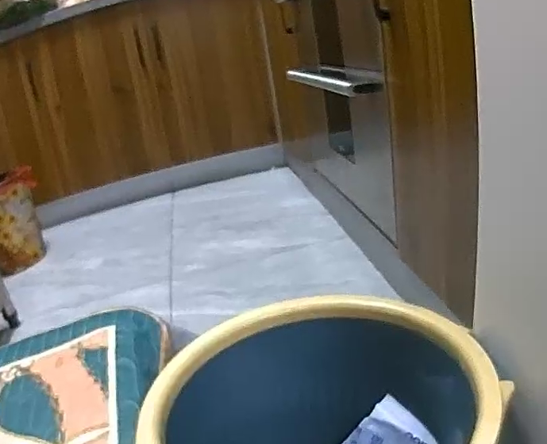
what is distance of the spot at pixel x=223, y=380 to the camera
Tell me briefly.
Somewhere near 0.408m.

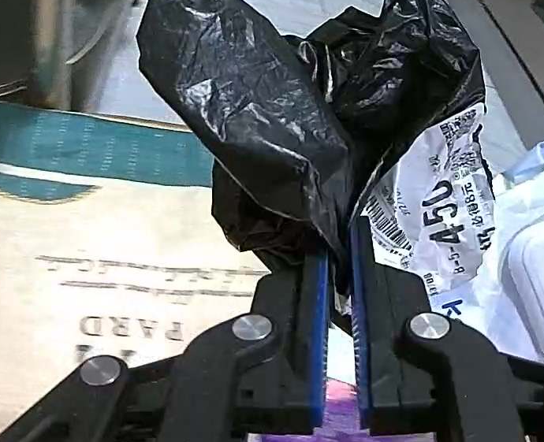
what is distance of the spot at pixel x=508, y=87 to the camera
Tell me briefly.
Somewhere near 1.014m.

